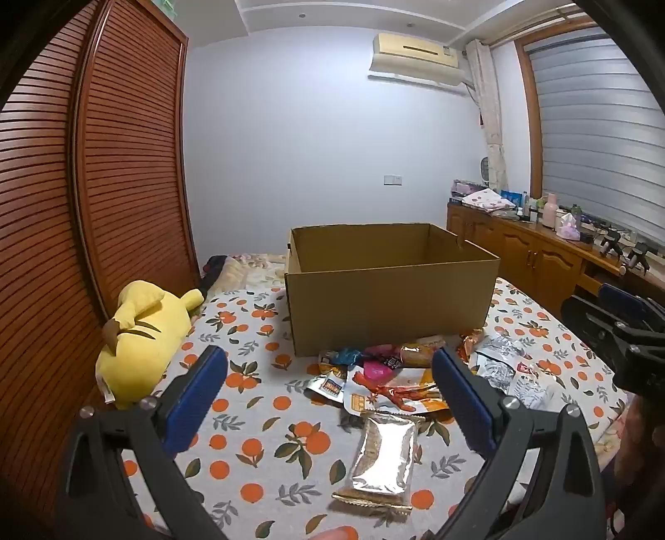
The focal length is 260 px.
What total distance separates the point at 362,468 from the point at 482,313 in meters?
0.30

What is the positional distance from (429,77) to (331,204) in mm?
1570

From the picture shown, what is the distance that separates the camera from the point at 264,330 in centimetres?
39.3

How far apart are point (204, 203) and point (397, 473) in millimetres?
2370

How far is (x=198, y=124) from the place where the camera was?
1751 millimetres

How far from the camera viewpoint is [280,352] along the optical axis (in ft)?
1.12

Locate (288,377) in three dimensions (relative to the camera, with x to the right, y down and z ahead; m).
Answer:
(-0.052, 0.127, 0.297)

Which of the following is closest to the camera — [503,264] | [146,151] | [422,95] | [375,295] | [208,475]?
[208,475]

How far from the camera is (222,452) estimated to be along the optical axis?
190 mm

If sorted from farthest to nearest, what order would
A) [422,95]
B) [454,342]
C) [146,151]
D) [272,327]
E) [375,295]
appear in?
[422,95]
[146,151]
[272,327]
[454,342]
[375,295]

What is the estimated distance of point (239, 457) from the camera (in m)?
0.19

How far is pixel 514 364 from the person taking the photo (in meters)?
0.26

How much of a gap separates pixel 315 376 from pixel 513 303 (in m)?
0.42

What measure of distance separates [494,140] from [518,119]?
320mm

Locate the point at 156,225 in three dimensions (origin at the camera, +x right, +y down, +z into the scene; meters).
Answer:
(-0.729, -0.210, 0.876)

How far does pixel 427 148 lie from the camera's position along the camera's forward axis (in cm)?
204.5

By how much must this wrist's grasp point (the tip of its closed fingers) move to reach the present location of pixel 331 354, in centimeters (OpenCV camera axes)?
(0.2, 6.8, 19.3)

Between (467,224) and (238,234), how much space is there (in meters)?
2.04

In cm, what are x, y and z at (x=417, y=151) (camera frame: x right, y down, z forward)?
(80.5, -114.2, 205.5)

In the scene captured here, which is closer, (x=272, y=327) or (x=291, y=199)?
(x=272, y=327)

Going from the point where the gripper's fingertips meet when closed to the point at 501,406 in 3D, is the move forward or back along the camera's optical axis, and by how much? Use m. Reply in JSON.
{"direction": "back", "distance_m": 0.072}

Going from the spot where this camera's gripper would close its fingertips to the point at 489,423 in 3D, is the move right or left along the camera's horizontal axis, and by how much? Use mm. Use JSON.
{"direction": "right", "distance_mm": 48}

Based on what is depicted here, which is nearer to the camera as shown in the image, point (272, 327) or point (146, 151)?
point (272, 327)

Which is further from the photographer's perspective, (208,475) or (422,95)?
(422,95)

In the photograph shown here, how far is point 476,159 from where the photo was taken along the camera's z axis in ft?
6.89

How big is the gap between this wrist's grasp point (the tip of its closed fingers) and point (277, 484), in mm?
159

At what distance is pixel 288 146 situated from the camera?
1947 mm
